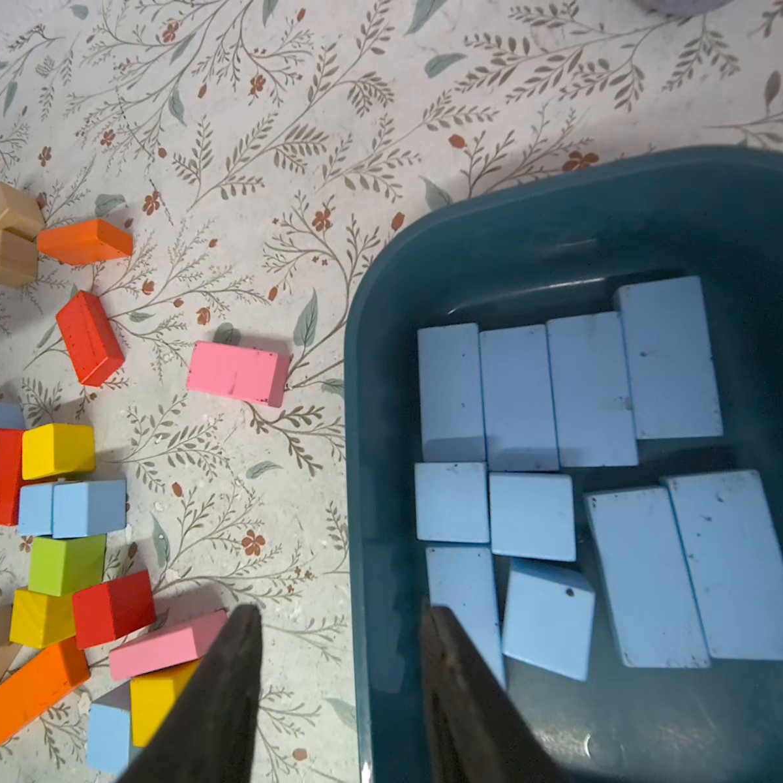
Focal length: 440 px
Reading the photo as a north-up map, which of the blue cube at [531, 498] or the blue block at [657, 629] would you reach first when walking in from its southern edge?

The blue block.

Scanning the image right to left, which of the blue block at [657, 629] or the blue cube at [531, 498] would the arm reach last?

The blue cube.

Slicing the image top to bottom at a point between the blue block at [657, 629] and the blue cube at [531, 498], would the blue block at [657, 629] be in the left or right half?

Right.

